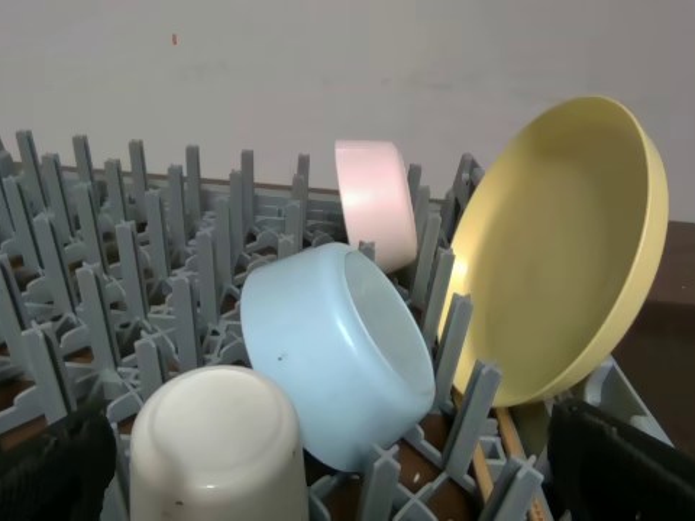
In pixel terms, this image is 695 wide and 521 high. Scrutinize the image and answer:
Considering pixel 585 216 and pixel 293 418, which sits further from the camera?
pixel 585 216

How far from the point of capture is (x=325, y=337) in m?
0.199

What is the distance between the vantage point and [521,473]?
176 millimetres

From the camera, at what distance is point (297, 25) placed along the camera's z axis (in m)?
0.520

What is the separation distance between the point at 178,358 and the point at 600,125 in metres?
0.277

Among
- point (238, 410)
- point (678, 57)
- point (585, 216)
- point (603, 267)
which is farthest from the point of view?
point (678, 57)

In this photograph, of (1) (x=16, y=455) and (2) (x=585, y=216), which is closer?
(1) (x=16, y=455)

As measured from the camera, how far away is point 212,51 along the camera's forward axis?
1.742 ft

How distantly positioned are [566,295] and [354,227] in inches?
5.53

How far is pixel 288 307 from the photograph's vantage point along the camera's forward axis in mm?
209

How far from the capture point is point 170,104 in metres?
0.558

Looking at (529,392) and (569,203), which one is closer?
(529,392)

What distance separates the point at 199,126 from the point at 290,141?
0.372 ft

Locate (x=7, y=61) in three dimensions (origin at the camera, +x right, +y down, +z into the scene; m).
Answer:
(-0.400, -0.234, 0.530)

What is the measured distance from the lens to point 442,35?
52.9 centimetres

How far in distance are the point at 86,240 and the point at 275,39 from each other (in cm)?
30.7

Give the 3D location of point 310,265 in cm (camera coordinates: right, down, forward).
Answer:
(-1.8, 0.2, 22.4)

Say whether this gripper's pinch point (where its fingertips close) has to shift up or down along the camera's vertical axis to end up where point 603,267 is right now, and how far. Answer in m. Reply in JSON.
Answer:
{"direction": "up", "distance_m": 0.031}

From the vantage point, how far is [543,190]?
31.0cm

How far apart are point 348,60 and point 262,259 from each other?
277 mm

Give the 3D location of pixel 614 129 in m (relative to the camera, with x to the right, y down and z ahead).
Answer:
(0.133, -0.065, 0.239)

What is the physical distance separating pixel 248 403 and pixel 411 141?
0.478 metres

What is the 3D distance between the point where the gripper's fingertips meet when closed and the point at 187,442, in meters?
0.079

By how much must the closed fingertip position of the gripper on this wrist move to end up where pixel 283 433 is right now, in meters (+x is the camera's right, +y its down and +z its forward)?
(-0.017, 0.026, 0.067)

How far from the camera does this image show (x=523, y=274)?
0.305m

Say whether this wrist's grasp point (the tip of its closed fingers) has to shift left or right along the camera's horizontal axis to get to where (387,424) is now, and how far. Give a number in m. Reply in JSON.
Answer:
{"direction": "right", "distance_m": 0.023}

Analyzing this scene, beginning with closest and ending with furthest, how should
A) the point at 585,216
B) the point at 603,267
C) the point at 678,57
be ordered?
the point at 603,267
the point at 585,216
the point at 678,57
